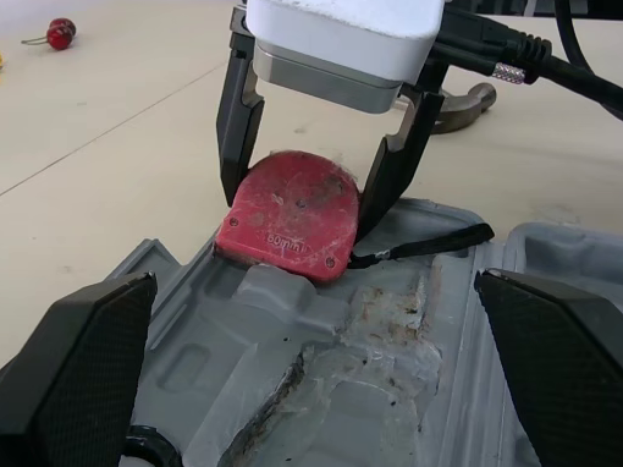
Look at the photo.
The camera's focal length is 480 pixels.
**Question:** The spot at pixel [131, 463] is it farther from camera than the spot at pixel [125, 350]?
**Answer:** Yes.

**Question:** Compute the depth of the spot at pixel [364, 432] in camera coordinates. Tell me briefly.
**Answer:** Its depth is about 15.0 centimeters.

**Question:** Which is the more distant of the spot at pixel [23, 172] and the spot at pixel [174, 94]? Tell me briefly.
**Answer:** The spot at pixel [174, 94] lies farther out.

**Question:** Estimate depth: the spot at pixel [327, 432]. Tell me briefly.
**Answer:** Estimated at 15.1 centimeters.

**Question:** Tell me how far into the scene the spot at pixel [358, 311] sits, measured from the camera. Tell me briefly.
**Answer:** Somewhere near 19.1 centimeters.

